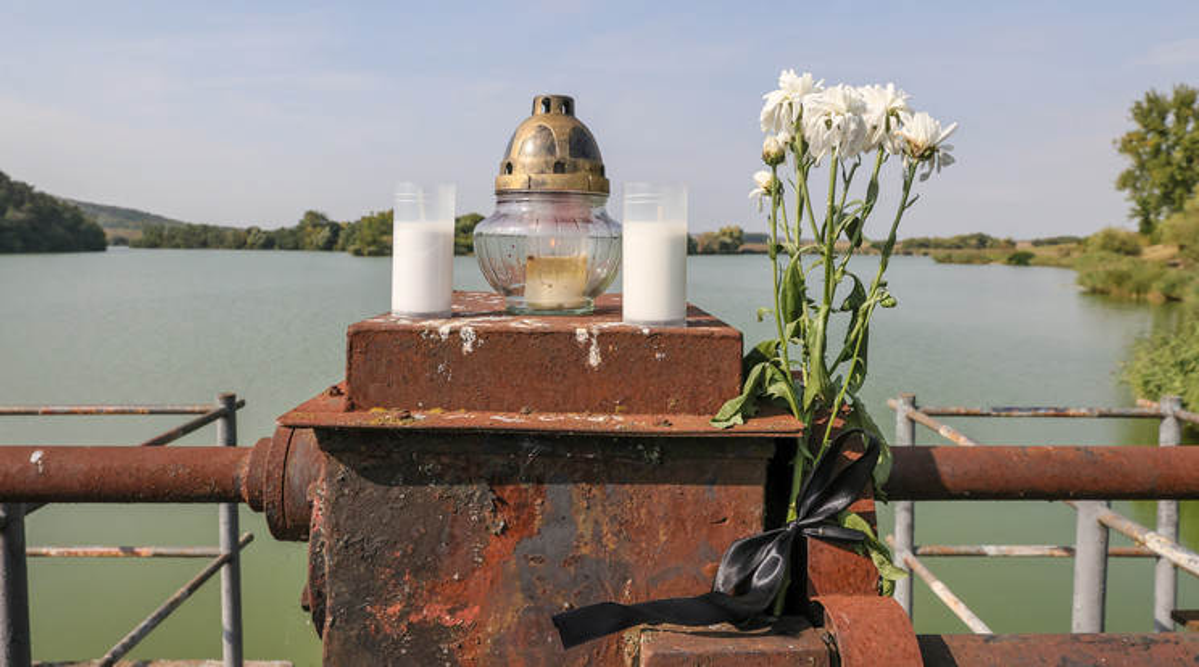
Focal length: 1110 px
Question: Which is nearest the camera out of the black ribbon and the glass grave lantern located at (550, 216)?
Answer: Closer: the black ribbon

Question: What's the distance to the white pillar candle located at (655, 255) from the camera position? In inches, please.
Answer: Looks like 39.7 inches.

Question: How wide is the glass grave lantern located at (550, 216) from the gripper's point of view? In inches, please.
Answer: Best guess: 5.5 inches.

Question: Guess the length of the white pillar candle located at (655, 255). In inches, please.
Answer: Roughly 5.1 inches at its longest.

